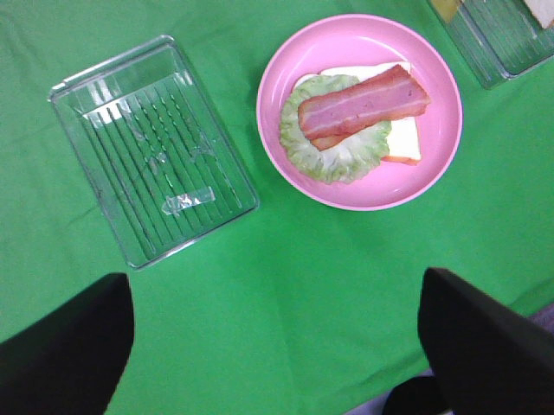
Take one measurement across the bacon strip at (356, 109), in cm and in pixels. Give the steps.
Real size ≈ 13.0 cm
Opposite edges: (302, 130), (419, 85)
Apparent size = √((419 − 302)² + (130 − 85)²) = 125 px
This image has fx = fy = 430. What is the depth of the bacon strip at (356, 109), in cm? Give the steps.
Depth = focal length × real size / apparent size = 430 × 13.0 / 125 = 44.7 cm
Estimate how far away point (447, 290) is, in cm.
10.4
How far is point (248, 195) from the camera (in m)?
0.446
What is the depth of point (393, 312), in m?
0.433
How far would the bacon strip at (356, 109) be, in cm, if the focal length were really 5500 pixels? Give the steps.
Depth = focal length × real size / apparent size = 5500 × 13.0 / 125 = 572.0 cm
